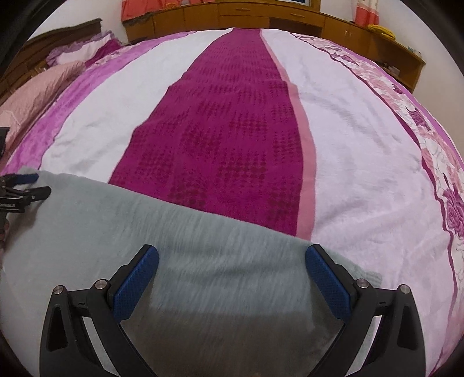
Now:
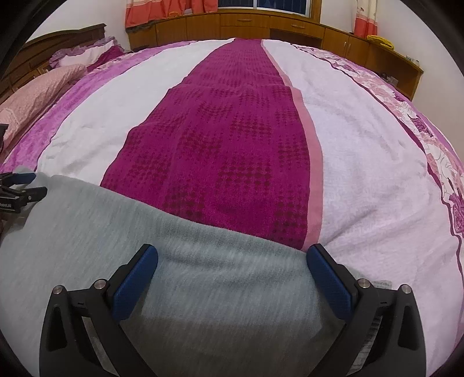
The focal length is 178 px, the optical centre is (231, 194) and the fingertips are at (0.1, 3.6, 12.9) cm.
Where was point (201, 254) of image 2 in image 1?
[202, 242]
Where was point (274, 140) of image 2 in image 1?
[270, 136]
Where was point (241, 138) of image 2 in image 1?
[239, 135]
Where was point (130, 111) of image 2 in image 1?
[133, 109]
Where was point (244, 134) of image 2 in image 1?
[242, 131]
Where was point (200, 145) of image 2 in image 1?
[201, 142]
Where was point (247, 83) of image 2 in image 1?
[245, 79]
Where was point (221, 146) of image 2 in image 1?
[220, 143]
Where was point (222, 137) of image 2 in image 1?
[221, 134]
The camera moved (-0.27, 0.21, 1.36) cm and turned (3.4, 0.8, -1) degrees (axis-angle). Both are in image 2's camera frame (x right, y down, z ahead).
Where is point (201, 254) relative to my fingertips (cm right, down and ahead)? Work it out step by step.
In image 1: (202, 242)
Lens distortion: small
Corrected for the turn = (202, 242) rotated by (-3.4, -0.8, 1) degrees = (198, 253)
Shift in x = 198 - 201 = -3 px, too small to triangulate
Estimated depth ≈ 8.9 cm
Right of the camera = (x - centre x) · depth / focal length = (201 - 231) · 8.9 / 178 = -1.5 cm
Down from the camera = (y - centre y) · depth / focal length = (254 - 194) · 8.9 / 178 = 3.0 cm
Offset = (right, down, depth) - fingertips = (-1.5, 3.0, 8.9) - (0.1, 3.6, 12.9) = (-1.6, -0.6, -4.0) cm
Between the fingers? maybe
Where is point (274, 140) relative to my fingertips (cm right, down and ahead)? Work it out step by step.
In image 1: (270, 136)
Lens distortion: small
Corrected for the turn = (270, 136) rotated by (-3.4, -0.8, 1) degrees = (268, 148)
Shift in y = 148 - 140 = 8 px, too small to triangulate
Estimated depth ≈ 14.2 cm
Right of the camera ≈ 3.6 cm
Down from the camera ≈ -4.6 cm
Offset = (right, down, depth) - fingertips = (3.6, -4.6, 14.2) - (0.1, 3.6, 12.9) = (3.5, -8.2, 1.3) cm
Between the fingers? no
